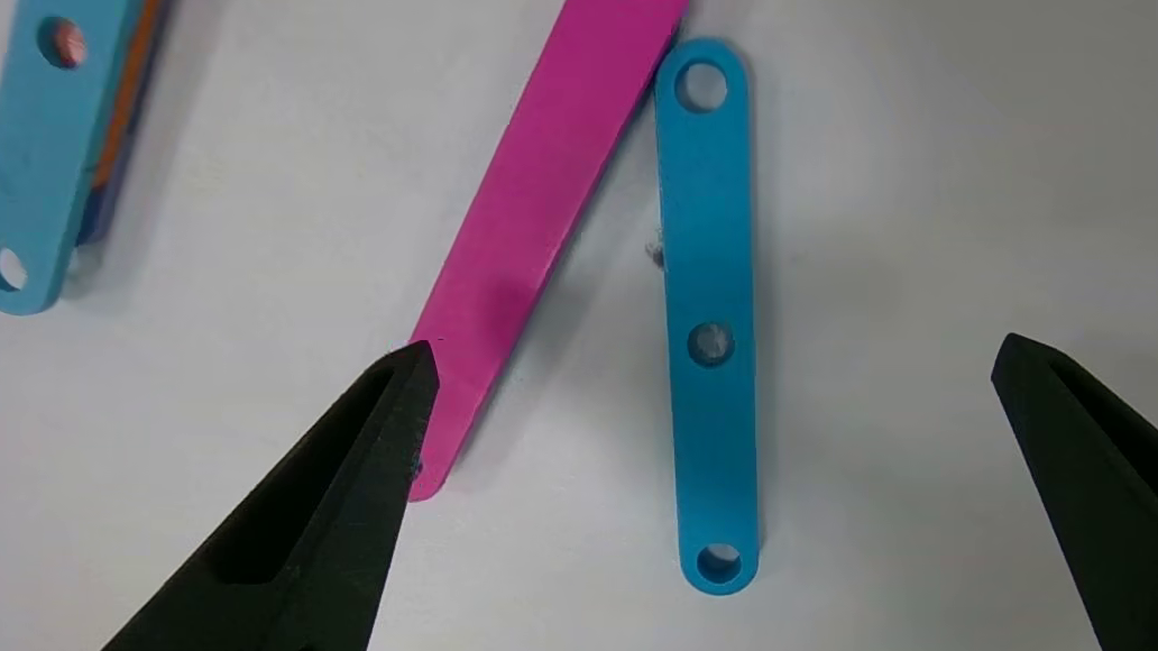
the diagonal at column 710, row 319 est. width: 1.8 cm
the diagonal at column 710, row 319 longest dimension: 11.5 cm
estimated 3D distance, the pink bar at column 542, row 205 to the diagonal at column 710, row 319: 4.0 cm
